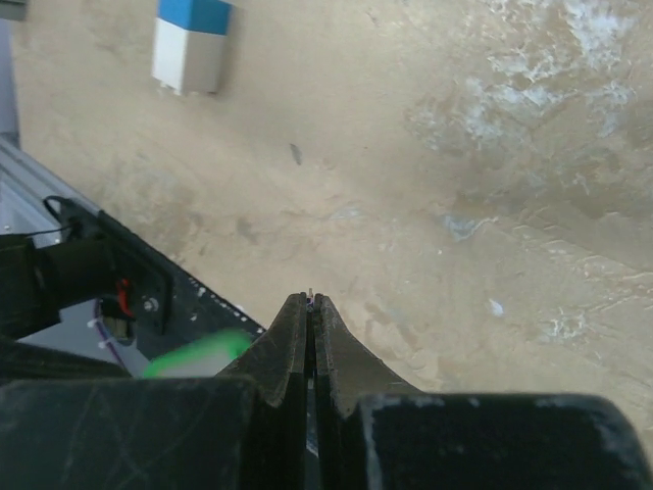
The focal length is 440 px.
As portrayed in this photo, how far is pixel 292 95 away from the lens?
10.90 inches

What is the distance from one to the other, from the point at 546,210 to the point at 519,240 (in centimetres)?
1.9

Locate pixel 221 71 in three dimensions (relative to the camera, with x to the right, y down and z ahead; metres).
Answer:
(-0.073, -0.120, 0.308)

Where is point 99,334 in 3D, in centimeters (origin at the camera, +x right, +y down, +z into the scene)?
(-27.6, 10.8, 52.6)

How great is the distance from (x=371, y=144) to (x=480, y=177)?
0.208 ft

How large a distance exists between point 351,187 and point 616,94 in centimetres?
13.6

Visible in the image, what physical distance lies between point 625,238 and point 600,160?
3.5 centimetres

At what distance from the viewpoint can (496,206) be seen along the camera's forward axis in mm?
220

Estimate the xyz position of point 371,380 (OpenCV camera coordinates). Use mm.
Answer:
(8, 24, 78)

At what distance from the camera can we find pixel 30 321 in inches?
14.06

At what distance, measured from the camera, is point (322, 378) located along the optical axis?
0.261 feet

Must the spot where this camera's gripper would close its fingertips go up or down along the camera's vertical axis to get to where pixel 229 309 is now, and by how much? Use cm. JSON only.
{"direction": "down", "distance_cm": 2.6}

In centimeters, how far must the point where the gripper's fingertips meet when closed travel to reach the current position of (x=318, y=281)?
15.3

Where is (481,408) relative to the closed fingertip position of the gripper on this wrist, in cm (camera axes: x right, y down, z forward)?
(1.7, -1.6, -11.5)

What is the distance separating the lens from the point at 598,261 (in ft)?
0.652

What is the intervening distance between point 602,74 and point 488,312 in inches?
4.76

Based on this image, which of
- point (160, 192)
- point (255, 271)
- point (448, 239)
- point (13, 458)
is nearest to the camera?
point (13, 458)

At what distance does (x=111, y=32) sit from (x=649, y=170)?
1.314 feet

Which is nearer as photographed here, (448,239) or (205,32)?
(448,239)

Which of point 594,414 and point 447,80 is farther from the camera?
point 447,80

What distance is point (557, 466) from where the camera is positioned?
30mm

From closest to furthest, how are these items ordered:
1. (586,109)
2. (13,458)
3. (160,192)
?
(13,458) < (586,109) < (160,192)

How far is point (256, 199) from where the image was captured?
31.7cm

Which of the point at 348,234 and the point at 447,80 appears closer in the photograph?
the point at 447,80

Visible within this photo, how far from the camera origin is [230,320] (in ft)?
1.204

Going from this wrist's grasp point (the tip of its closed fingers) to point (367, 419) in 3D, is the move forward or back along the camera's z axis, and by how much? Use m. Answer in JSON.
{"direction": "back", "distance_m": 0.115}

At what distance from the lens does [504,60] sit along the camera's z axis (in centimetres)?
20.2
